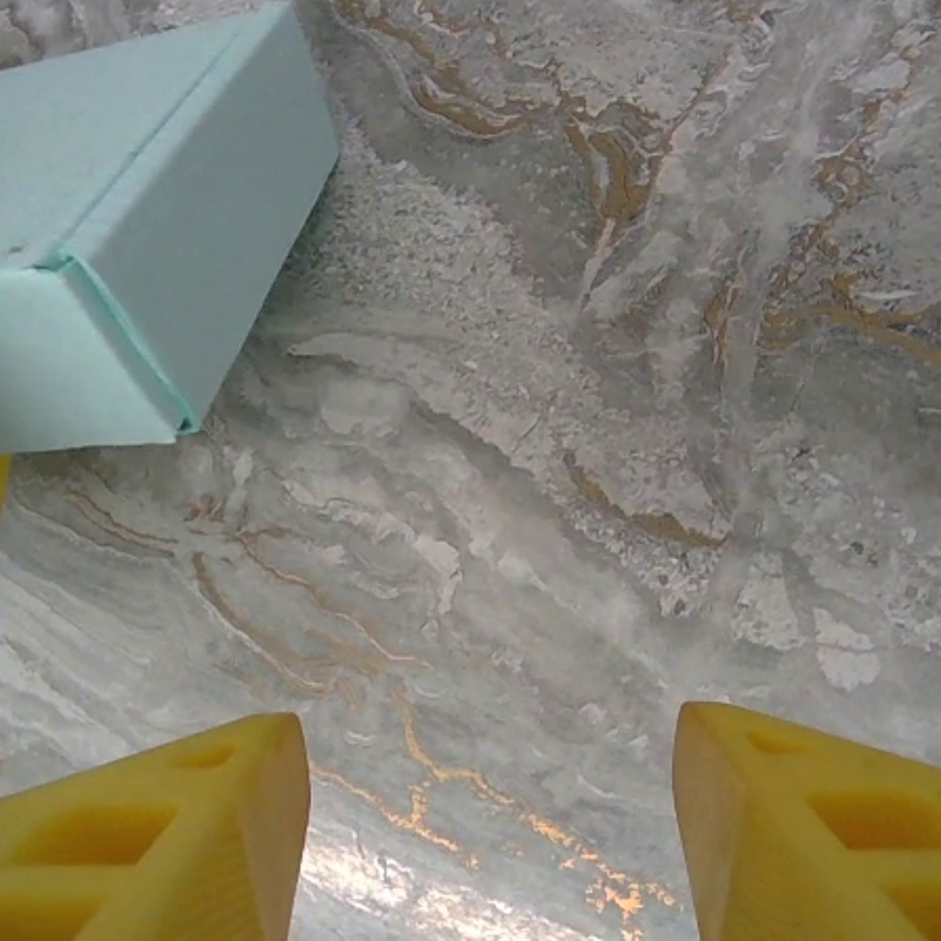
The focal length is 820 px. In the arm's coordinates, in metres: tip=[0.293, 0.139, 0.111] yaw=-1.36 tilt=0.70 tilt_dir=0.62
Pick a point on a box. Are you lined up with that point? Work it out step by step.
Box: at (59, 248)
Where the gripper would land if lowered vertically: (624, 671)
Gap right in the image: about -0.074 m
Gap up in the image: about 0.074 m
Image right, in the arm's axes = (cos(yaw), sin(yaw)) = (cos(-1.36), sin(-1.36)) = (0.209, -0.978)
Image up, in the arm's axes = (-sin(yaw), cos(yaw)) = (0.978, 0.209)
Move = gap right * image right + gap up * image up = -0.074 * (0.209, -0.978) + 0.074 * (0.978, 0.209) = (0.057, 0.088) m
Target = tip + move = (0.293, 0.139) + (0.057, 0.088) = (0.350, 0.227) m
Length of the move = sqrt(0.057^2 + 0.088^2) = 0.105 m
Lined up (within 0.02 m)? 0.105 >= 0.02, so no
